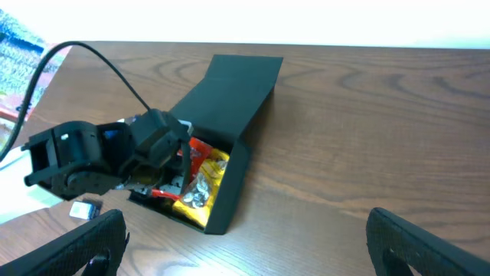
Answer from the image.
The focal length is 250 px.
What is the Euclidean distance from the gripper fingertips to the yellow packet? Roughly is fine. 388 millimetres
